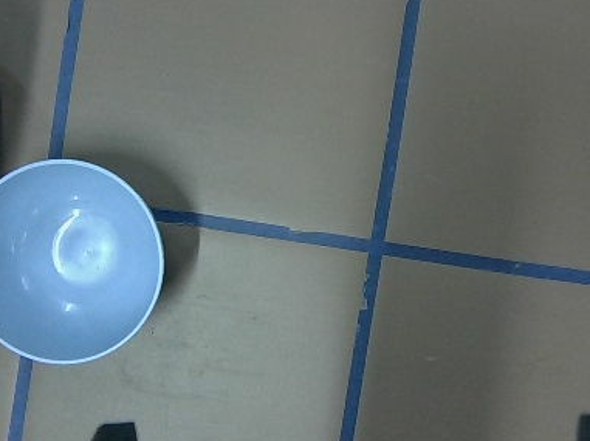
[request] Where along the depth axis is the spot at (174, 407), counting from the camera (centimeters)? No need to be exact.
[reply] 55
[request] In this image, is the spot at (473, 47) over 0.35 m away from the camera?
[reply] Yes.
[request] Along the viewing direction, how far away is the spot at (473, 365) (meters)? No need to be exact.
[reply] 0.54
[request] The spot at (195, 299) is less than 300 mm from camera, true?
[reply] No.
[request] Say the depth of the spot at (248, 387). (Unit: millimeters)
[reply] 541
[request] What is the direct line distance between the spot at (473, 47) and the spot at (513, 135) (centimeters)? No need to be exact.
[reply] 7
